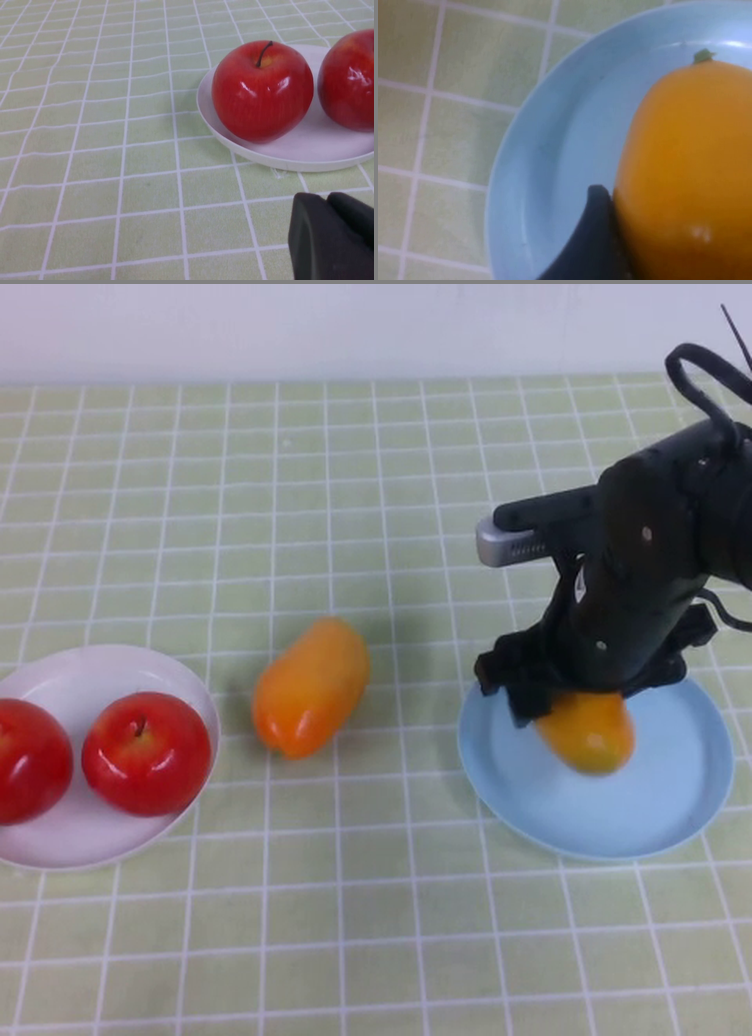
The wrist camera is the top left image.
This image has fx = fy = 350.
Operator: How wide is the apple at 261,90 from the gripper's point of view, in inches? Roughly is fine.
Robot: about 3 in
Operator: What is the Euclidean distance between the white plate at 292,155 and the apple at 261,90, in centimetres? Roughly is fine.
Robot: about 7 cm
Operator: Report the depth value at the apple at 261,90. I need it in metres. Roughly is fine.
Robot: about 0.26 m
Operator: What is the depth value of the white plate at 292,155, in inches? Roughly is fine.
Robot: about 12 in
